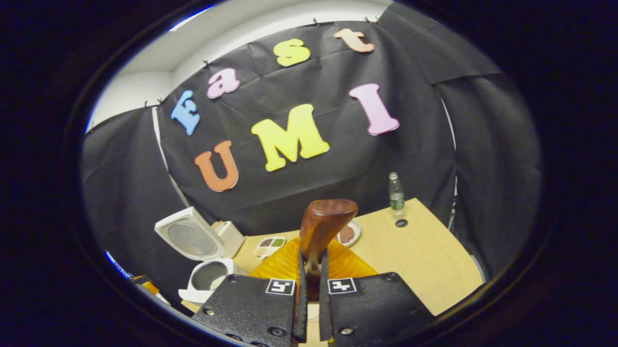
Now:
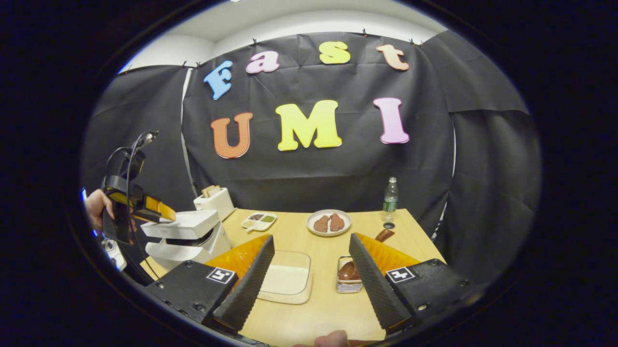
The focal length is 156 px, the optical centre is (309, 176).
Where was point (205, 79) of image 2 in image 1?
[172, 115]
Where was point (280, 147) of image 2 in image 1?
[268, 168]
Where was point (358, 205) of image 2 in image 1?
[366, 204]
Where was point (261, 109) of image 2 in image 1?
[237, 133]
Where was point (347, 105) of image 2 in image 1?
[323, 104]
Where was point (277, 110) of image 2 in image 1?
[253, 130]
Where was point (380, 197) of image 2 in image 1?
[385, 192]
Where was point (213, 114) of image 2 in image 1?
[193, 151]
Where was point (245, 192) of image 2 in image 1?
[250, 219]
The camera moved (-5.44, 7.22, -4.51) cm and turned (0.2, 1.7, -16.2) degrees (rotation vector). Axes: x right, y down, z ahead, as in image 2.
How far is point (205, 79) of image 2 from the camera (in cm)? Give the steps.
In image 1: (172, 115)
Lens distortion: too large to triangulate
Estimated depth ≈ 72.9 cm
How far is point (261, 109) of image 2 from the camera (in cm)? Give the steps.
In image 1: (237, 133)
Lens distortion: too large to triangulate
Estimated depth ≈ 83.3 cm
